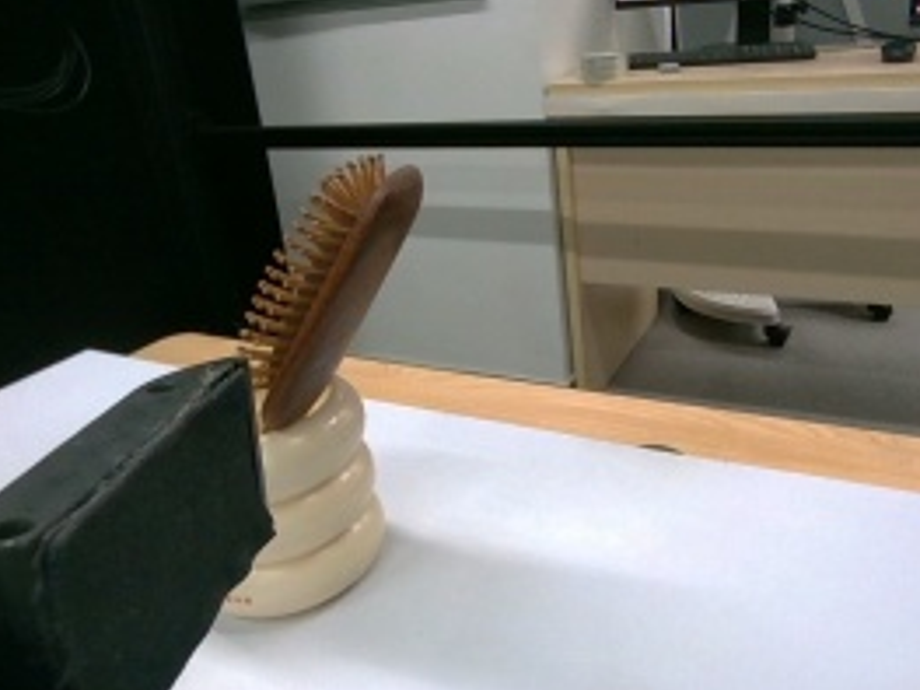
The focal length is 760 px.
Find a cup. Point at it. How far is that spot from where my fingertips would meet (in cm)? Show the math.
Where the fingertips would meet: pixel (607, 380), depth ≈ 11.2 cm
Cup: pixel (323, 509), depth ≈ 35.8 cm
Ahead = object depth - fingertip depth = 35.8 - 11.2 = 24.6 cm
Right of the fingertips ≈ -11.4 cm
Down from the fingertips ≈ 7.5 cm
Distance = √(ahead² + right² + down²) = √(24.6² + (-11.4)² + 7.5²) = 28.1 cm
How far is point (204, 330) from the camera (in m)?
1.645
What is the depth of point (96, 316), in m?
1.539
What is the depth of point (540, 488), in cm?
45.4
